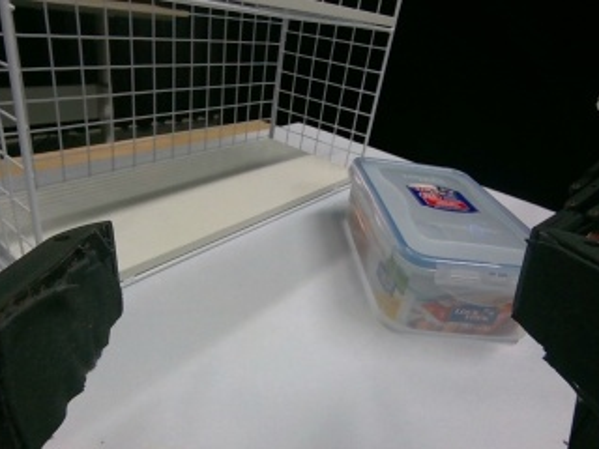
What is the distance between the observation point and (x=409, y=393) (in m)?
0.247

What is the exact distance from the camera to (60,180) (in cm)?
38.8

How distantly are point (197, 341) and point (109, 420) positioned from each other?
6.9cm

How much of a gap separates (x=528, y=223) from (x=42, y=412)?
0.554 m

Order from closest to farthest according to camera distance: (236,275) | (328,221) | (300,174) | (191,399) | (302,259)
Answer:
(191,399) < (236,275) < (302,259) < (328,221) < (300,174)

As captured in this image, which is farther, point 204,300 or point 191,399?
point 204,300

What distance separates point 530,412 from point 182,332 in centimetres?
22.0

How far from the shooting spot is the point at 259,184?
45.2cm

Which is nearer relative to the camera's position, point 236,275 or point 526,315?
point 526,315

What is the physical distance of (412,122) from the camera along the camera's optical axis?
0.805 meters

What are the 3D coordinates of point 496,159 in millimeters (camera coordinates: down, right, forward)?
(-117, 356, 751)

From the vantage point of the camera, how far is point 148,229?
33.3cm

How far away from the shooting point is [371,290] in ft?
1.084

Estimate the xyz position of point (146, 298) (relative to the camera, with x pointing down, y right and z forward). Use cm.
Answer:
(5.2, -10.8, 28.1)

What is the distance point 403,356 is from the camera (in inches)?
10.83

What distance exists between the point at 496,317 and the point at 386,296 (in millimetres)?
76

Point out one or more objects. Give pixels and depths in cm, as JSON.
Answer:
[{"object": "box", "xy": [435, 244], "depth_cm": 27.7}, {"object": "basket", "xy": [23, 141], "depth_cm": 19.9}]

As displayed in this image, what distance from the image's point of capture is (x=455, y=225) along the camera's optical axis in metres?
0.307
